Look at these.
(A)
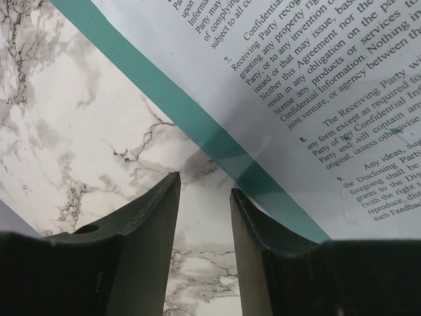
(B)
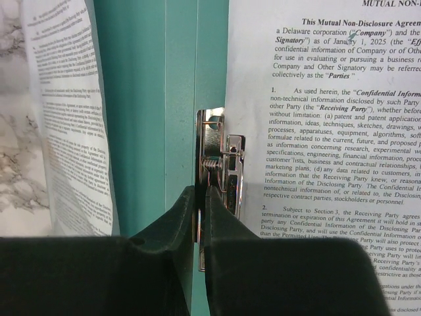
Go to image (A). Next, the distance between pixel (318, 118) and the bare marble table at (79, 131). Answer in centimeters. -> Approx. 15.8 cm
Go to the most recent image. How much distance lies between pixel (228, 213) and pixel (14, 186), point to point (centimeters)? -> Approx. 43.0 cm
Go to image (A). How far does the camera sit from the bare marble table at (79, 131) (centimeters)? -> Approx. 18.3 cm
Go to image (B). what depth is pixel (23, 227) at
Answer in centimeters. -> Approx. 41.3 cm
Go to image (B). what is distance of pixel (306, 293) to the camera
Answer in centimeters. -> Approx. 2.9 cm
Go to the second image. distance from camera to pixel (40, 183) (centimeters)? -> Approx. 36.9 cm
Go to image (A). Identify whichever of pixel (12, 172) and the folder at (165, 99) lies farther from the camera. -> Pixel (12, 172)
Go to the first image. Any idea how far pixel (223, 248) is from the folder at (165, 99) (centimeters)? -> Approx. 11.1 cm
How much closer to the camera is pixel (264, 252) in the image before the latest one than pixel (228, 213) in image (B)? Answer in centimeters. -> 3.7 cm
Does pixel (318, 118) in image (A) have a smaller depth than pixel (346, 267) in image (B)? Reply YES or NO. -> NO
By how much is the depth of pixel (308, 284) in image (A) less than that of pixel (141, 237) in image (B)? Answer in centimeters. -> 3.7 cm
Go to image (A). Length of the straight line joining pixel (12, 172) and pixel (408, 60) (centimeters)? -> Approx. 33.5 cm
